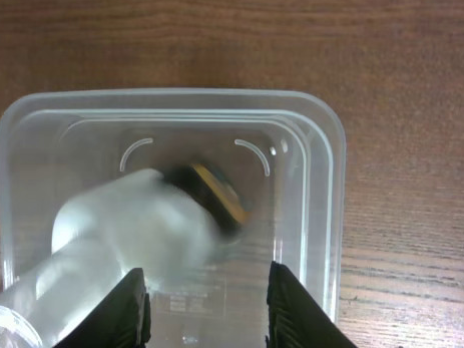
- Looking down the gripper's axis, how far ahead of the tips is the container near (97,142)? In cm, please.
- 14.3 cm
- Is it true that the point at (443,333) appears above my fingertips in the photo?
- no
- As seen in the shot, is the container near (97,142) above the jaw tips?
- yes
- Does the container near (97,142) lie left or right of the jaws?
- left
